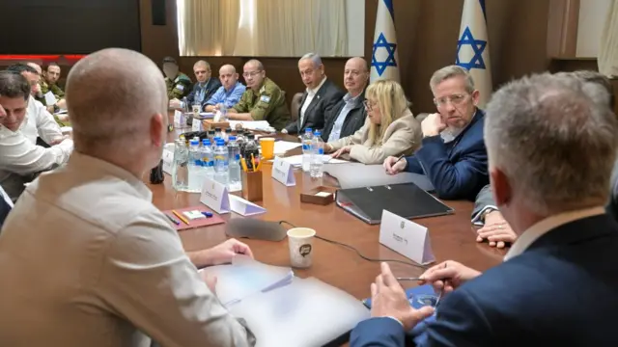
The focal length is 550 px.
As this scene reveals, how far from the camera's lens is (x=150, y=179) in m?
2.46

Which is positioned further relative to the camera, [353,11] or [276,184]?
[353,11]

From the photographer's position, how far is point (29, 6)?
746 centimetres

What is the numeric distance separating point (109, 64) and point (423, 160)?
1557 mm

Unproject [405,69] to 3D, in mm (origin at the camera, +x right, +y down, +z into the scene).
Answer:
(873, -943, 4957)

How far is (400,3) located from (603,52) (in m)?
2.15

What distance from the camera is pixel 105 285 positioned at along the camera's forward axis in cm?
86

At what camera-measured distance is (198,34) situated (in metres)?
7.96

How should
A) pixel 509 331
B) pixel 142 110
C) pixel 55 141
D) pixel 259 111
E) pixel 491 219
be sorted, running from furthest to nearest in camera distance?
pixel 259 111 > pixel 55 141 > pixel 491 219 > pixel 142 110 > pixel 509 331

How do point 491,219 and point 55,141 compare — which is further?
point 55,141

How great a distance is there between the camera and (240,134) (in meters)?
2.71

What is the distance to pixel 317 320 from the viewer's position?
115 cm

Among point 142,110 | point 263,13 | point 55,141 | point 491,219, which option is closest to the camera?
point 142,110

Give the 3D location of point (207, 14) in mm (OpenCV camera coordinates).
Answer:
(-1463, -2281, 7836)

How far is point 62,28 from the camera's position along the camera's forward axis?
7.60m

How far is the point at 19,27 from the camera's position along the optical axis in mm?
7457

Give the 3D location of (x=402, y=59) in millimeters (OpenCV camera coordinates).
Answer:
(845, -1037, 4945)

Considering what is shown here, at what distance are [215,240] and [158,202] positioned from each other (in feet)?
1.71

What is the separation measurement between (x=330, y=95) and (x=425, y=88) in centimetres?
94

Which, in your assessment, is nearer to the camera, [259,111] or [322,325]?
[322,325]

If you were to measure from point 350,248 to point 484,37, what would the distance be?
2.62 meters

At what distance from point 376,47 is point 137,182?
3.71 m

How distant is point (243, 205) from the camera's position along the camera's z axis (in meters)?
1.98
